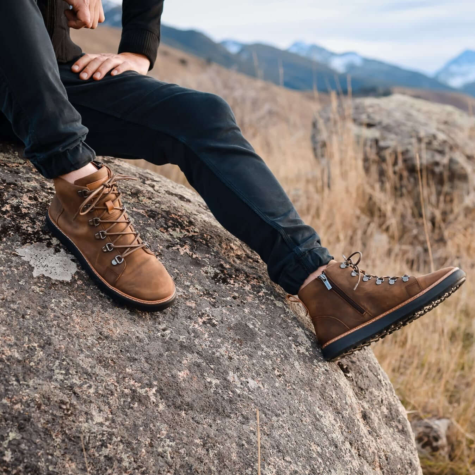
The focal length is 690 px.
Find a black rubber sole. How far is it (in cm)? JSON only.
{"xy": [394, 319], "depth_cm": 128.7}
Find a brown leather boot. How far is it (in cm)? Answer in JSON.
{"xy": [369, 304], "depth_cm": 130.3}
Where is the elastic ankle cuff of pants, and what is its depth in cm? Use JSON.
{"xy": [65, 161], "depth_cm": 122.2}
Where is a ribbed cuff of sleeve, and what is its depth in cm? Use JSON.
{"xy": [140, 43], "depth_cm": 163.9}
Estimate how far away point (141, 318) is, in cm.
121.8
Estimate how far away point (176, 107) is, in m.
1.407
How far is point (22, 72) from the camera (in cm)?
118.5
